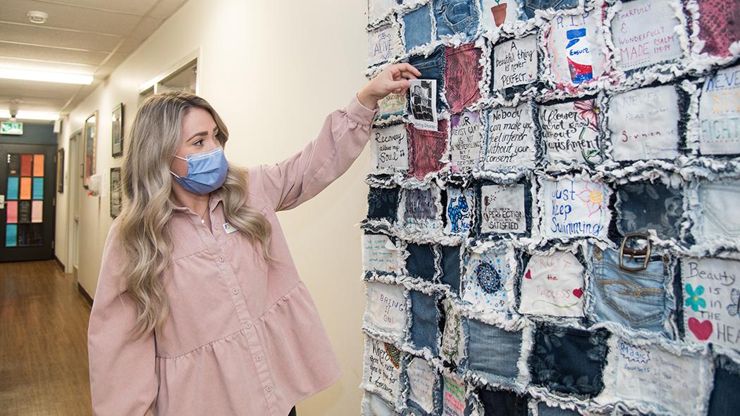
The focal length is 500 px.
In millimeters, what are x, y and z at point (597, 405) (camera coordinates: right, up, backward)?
(369, -322, -806)

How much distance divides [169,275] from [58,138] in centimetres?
936

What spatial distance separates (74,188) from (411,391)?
749 centimetres

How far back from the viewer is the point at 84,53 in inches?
169

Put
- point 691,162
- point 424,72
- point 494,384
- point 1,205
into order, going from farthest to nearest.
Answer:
point 1,205 → point 424,72 → point 494,384 → point 691,162

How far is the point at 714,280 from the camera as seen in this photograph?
71 cm

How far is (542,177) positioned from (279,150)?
1373 mm

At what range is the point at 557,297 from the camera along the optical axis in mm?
880

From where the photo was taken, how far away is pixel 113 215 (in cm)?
442

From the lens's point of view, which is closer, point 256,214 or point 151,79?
point 256,214

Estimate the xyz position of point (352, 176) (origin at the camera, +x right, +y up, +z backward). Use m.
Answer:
(-0.06, 0.10, -1.64)

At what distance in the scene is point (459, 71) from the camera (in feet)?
3.47

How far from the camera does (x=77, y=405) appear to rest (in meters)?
2.90

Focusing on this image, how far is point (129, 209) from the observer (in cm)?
121

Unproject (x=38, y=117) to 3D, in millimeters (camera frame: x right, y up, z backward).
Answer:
(-5435, 1479, -8133)

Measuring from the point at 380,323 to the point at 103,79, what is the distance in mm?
5290

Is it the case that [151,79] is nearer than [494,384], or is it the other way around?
[494,384]

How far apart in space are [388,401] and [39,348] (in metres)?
3.87

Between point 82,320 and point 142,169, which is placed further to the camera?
point 82,320

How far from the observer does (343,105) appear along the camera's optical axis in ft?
5.44

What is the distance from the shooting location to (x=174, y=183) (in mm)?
1271

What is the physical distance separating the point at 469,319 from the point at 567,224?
0.95 feet

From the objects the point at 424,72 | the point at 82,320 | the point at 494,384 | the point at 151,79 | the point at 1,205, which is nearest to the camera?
the point at 494,384
